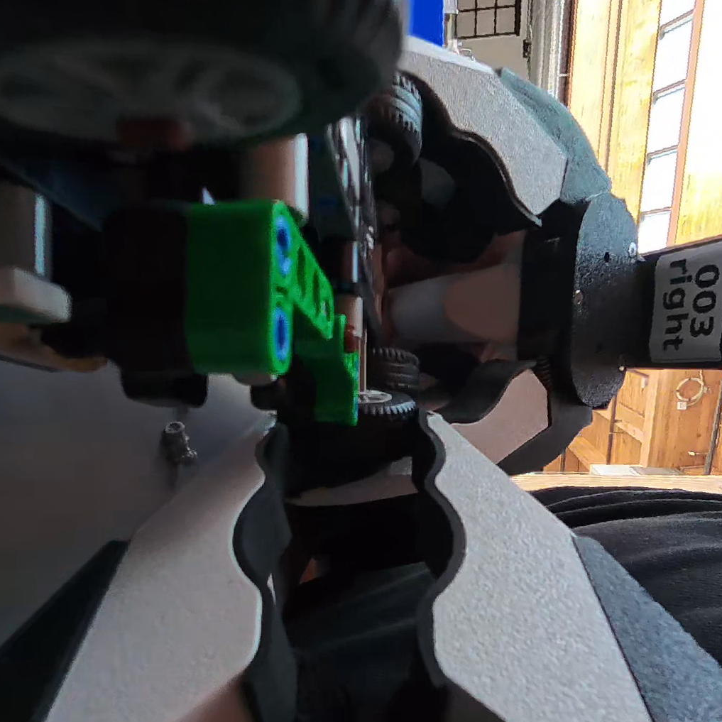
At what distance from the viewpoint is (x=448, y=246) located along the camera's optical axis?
0.208m

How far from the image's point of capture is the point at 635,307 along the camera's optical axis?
0.230m

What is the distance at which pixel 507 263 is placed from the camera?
0.208 metres

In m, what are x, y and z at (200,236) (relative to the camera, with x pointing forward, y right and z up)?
(0.064, -0.017, 0.012)

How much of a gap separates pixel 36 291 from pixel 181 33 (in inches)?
1.34

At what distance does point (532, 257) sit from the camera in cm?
20.6

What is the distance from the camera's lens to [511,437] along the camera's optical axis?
0.180m

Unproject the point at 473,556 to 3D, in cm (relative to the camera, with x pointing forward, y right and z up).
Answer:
(8.7, 1.8, -3.1)

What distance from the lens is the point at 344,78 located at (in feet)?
0.159

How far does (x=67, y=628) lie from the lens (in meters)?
0.072

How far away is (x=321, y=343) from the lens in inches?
3.85

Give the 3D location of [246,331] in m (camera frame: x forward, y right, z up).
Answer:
(0.063, -0.012, 0.002)

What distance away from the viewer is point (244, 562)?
8.7cm
